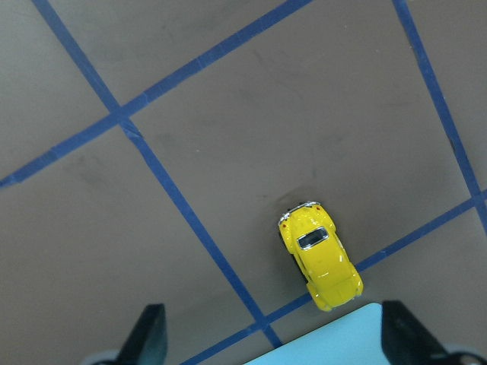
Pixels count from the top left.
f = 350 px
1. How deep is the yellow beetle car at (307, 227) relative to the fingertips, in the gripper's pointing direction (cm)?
13.9 centimeters
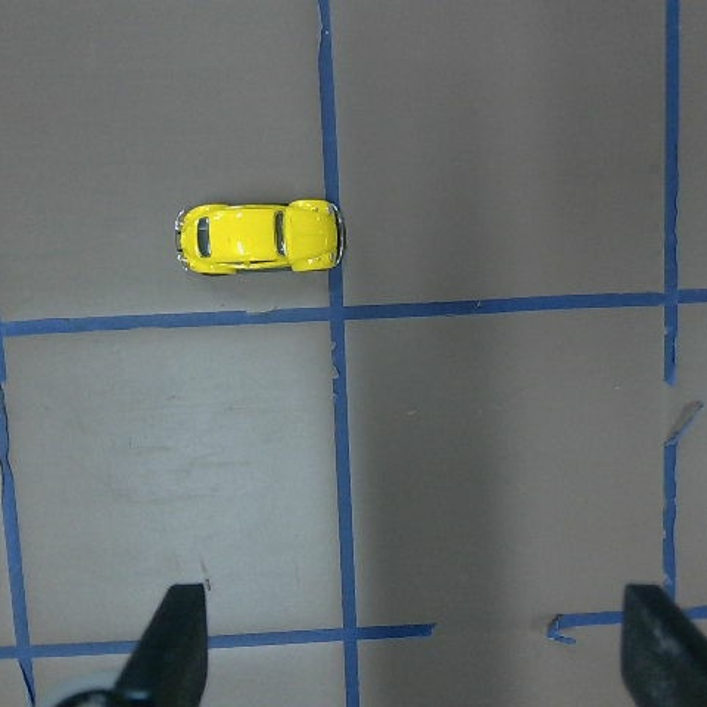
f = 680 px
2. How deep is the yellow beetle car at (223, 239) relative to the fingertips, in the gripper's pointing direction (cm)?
29.3 centimeters
